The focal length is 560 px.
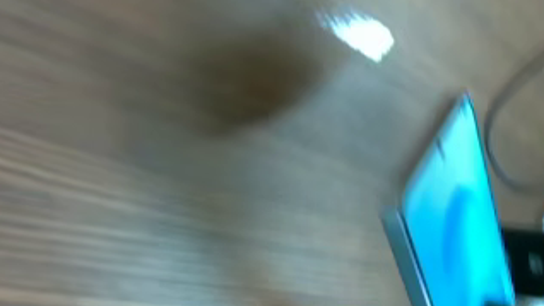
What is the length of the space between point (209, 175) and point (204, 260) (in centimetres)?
7.1

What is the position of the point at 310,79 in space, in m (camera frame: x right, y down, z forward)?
(0.024, -0.044, 0.339)

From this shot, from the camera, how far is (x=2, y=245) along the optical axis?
12.49 inches

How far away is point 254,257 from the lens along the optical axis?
40.4 centimetres

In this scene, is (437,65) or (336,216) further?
(336,216)

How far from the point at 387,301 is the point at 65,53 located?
14.67 inches

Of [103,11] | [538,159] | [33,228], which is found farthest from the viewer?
[538,159]

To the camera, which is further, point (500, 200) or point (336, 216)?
point (500, 200)

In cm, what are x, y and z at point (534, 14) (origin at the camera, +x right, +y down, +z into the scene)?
(19.5, -10.5, 39.0)

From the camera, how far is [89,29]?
273mm

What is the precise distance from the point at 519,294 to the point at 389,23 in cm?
17.9

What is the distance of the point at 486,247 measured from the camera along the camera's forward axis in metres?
0.214

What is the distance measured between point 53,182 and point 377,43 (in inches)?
7.77

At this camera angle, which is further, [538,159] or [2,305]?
[538,159]

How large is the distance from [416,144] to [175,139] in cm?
18.4

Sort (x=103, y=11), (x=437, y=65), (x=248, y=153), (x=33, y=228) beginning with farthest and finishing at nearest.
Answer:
1. (x=437, y=65)
2. (x=248, y=153)
3. (x=33, y=228)
4. (x=103, y=11)

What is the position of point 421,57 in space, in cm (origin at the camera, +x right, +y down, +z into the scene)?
(10.1, -6.5, 36.6)

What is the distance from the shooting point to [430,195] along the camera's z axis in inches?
6.58

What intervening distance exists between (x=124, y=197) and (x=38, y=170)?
0.047 metres

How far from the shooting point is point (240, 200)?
369mm

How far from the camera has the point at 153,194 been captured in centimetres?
33.8

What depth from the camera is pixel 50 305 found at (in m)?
0.353

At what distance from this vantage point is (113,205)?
332mm
